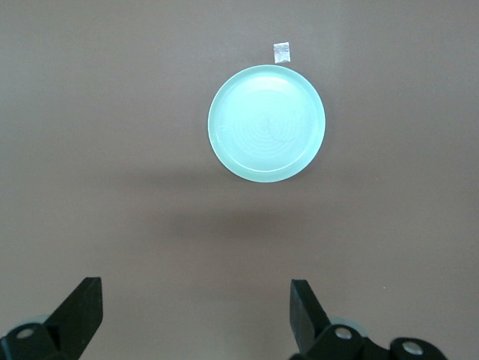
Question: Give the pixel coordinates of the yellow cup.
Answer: not in this picture

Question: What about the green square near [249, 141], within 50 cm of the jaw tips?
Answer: no green square in this image

